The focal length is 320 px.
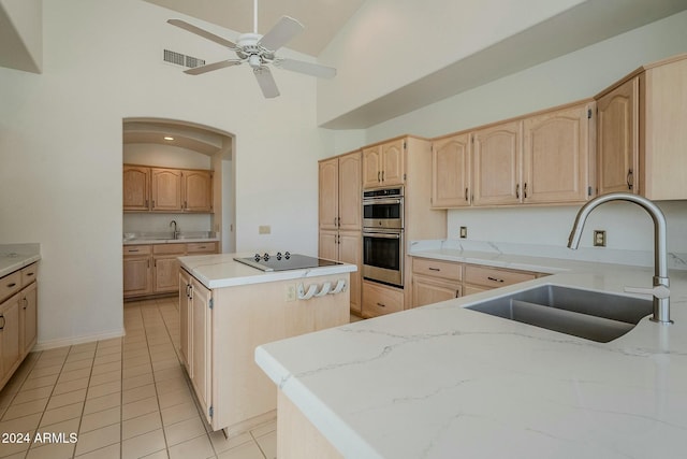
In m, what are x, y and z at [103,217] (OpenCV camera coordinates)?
(-2.43, -0.12, 3.19)

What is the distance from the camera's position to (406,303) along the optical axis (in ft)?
10.7

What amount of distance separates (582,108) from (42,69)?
4628mm

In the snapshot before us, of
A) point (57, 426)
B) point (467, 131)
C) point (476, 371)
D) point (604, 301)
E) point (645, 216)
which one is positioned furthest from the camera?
point (467, 131)

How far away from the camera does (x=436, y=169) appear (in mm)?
3332

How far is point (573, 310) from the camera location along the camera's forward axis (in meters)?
1.52

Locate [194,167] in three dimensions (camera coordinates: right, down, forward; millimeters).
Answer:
(-2748, -1151, 5824)

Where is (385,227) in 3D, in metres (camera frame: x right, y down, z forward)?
(0.46, -0.02, 3.45)

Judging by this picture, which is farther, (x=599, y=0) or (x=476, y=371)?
(x=599, y=0)

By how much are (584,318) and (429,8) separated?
9.77 feet

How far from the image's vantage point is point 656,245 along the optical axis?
0.93 meters

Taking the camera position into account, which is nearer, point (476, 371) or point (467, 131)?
point (476, 371)

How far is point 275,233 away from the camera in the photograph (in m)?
4.24

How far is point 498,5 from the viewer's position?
2391mm

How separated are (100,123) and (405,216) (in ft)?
10.5

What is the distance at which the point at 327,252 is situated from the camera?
4395 mm

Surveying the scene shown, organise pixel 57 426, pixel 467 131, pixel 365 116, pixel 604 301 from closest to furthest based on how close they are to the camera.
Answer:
1. pixel 604 301
2. pixel 57 426
3. pixel 467 131
4. pixel 365 116

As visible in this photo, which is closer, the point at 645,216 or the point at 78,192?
the point at 645,216

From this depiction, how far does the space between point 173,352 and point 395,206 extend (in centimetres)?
258

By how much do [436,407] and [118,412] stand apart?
7.74ft

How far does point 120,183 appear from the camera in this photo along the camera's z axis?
3.25 metres

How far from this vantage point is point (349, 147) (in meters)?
4.79

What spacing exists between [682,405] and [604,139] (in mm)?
2234
